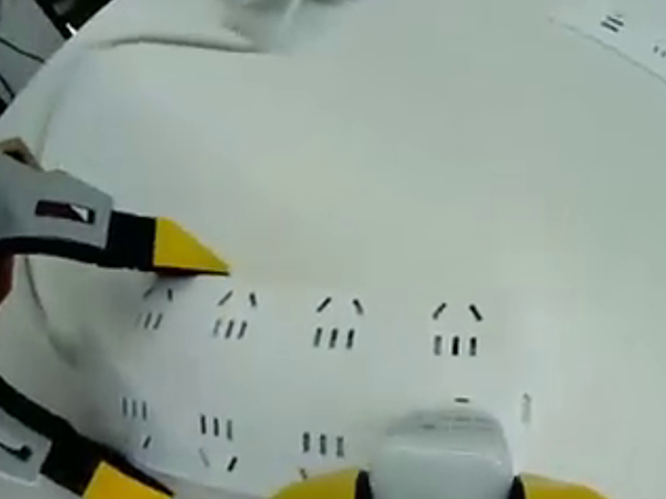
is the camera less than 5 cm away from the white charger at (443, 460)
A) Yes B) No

B

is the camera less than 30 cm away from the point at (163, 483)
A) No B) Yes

B

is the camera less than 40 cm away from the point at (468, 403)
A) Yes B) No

A

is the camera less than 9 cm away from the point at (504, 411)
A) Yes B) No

B

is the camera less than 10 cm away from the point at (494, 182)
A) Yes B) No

B

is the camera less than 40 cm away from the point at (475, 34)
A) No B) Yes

B

